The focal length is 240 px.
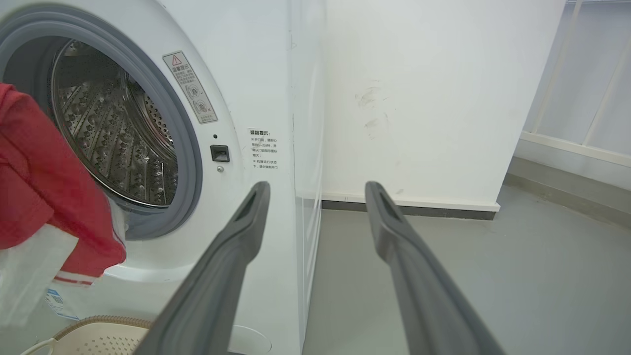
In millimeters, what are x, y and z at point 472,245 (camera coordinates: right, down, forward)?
(545, 245, 828)

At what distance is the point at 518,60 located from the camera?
733 millimetres

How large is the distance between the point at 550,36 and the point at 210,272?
3.520 feet

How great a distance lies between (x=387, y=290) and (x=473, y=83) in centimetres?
70.1

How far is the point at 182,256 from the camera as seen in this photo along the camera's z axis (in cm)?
41.1

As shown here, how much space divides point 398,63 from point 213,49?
2.269 feet

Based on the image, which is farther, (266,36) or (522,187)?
(522,187)

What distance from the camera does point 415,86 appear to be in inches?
31.42

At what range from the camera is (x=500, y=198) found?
3.541ft

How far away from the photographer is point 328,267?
76.0cm

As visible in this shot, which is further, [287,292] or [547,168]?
[547,168]

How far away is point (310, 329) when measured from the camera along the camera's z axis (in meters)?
0.585

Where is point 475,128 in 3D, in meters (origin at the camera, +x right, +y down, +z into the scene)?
(0.554, -0.160, 0.829)

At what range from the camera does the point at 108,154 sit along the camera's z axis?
576 millimetres

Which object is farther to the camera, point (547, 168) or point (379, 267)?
point (547, 168)

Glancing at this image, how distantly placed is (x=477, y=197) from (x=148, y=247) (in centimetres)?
105.5

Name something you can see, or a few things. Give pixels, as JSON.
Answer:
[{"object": "dark skirting", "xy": [409, 209]}]

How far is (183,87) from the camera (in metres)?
0.281
